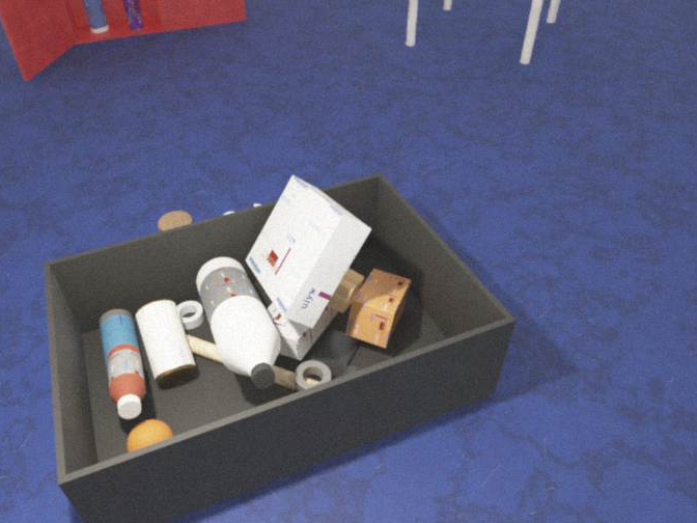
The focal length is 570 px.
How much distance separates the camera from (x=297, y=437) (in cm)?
74.5

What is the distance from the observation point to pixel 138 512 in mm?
700

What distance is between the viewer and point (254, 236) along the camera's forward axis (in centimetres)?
101.2

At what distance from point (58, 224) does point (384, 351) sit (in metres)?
0.785

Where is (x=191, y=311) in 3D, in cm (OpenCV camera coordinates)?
(-28.7, 9.2, 102.1)

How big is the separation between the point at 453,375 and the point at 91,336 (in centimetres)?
62.4

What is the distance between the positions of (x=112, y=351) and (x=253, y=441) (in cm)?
27.9

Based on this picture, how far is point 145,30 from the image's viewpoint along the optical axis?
2077mm

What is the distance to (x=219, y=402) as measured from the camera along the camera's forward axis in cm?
88.0

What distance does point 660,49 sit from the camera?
188.4cm

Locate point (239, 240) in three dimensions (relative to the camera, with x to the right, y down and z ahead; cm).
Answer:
(-19.5, -3.8, 100.3)

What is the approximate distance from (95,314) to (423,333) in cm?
57.3

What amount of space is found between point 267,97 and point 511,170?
0.746 m

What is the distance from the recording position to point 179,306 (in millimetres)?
1006

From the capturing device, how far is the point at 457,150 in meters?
1.438

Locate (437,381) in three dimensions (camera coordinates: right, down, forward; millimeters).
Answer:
(123, 167, 805)

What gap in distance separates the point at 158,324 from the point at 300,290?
9.97 inches

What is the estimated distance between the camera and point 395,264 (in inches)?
43.07
